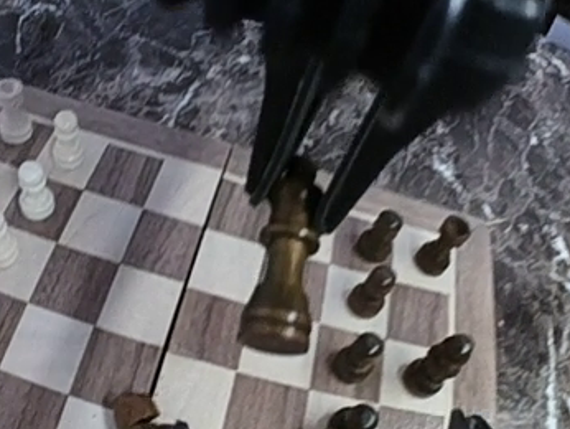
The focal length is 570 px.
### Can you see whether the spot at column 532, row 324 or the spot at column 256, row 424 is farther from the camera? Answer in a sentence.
Given the spot at column 532, row 324 and the spot at column 256, row 424, the farther one from the lens is the spot at column 532, row 324.

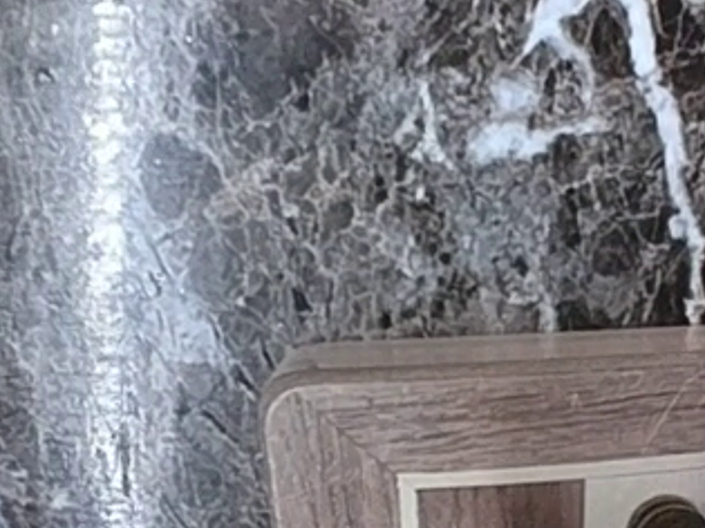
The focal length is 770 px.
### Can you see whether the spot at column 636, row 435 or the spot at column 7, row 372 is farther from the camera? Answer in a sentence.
Given the spot at column 636, row 435 and the spot at column 7, row 372, the farther one from the lens is the spot at column 7, row 372.

